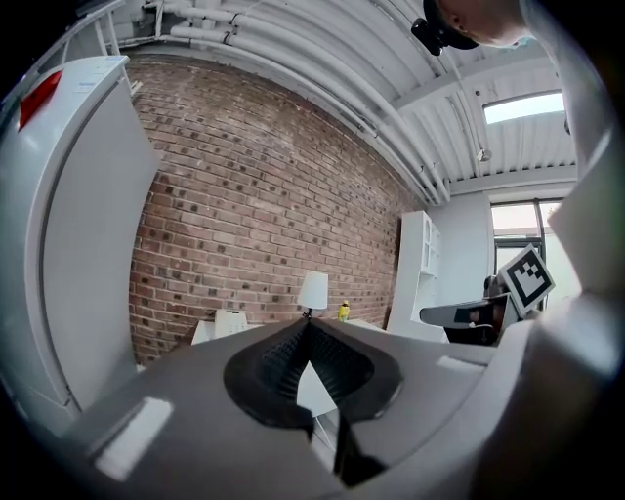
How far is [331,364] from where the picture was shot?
3.10 inches

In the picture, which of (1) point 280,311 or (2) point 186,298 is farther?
(1) point 280,311

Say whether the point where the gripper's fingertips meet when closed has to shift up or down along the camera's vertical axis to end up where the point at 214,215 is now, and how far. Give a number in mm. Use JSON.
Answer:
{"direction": "up", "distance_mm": 225}

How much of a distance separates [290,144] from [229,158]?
0.444 meters

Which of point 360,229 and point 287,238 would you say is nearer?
point 287,238

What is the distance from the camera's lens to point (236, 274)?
0.749 meters

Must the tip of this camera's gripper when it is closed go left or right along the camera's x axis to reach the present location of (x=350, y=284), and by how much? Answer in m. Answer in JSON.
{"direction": "right", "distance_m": 0.333}

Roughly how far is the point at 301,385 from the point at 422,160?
251.3 cm

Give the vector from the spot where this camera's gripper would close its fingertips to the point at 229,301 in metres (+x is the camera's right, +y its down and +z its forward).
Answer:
(-0.449, 0.237, 0.613)

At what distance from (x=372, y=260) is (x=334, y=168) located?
91.5 cm

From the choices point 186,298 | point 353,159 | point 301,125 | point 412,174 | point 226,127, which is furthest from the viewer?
point 412,174

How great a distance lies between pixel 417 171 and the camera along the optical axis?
1.616 m

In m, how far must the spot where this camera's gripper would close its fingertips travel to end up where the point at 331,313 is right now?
1.109

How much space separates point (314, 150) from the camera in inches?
40.27

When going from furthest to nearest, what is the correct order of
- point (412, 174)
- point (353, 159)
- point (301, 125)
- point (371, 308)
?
1. point (412, 174)
2. point (371, 308)
3. point (353, 159)
4. point (301, 125)

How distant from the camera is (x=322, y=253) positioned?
1.052 m

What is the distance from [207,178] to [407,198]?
2.404 m

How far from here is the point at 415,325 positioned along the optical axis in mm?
1226

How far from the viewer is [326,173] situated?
3.533ft

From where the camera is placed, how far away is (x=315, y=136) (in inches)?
40.58

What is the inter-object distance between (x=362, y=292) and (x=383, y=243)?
0.579m

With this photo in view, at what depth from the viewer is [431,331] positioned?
1.075 meters

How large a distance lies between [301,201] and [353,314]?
3.462 feet

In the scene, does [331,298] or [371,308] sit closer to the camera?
[331,298]

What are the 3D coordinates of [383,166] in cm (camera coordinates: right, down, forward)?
(89.5, -99.8, 156.2)

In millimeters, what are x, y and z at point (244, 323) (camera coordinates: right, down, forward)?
(-333, 388, 672)

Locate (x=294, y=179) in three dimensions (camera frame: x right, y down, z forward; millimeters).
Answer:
(-103, -461, 932)
